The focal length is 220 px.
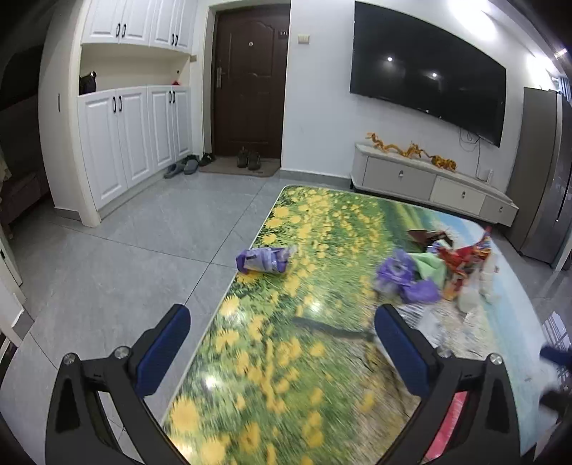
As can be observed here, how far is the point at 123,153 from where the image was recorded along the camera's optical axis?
1286 mm

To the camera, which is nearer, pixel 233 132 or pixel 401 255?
pixel 401 255

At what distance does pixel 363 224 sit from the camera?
1.320 ft

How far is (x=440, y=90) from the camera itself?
109.2 cm

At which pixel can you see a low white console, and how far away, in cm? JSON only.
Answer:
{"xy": [429, 178], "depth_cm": 135.4}

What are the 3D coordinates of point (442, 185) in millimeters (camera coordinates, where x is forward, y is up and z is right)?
(1355, 436, 1253)

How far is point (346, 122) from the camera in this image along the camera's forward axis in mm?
1523

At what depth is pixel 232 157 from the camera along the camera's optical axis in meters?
2.441

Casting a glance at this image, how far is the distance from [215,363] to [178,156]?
2.397m

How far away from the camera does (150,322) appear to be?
0.685 meters

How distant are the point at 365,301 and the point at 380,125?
1722 millimetres

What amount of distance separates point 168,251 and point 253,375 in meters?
1.022

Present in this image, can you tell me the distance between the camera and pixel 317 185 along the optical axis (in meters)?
1.818

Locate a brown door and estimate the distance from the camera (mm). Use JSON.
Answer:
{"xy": [250, 78], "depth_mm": 1910}

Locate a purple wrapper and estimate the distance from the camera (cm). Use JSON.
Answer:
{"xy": [265, 259], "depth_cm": 26.3}

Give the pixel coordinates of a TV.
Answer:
(429, 71)

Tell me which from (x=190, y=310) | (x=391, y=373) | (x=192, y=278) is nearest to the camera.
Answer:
(x=391, y=373)

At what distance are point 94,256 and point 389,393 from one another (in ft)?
4.708

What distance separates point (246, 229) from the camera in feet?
4.007

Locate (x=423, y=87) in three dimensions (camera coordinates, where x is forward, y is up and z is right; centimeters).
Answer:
(113.0, 120.4, 109.5)

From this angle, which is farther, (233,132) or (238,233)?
(233,132)
